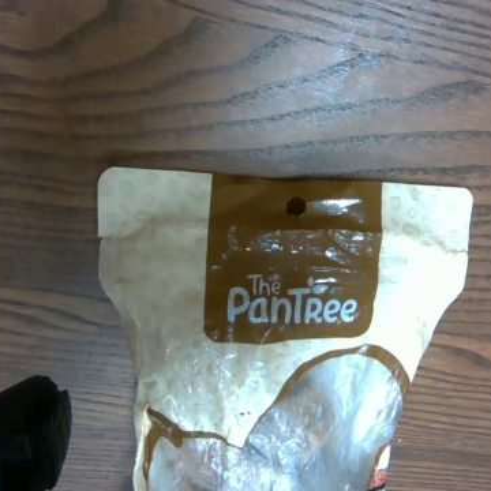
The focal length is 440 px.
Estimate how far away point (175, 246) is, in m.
0.17
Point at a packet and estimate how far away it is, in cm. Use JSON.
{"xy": [281, 281], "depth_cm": 17.3}
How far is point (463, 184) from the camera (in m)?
0.20
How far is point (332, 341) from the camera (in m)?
0.19
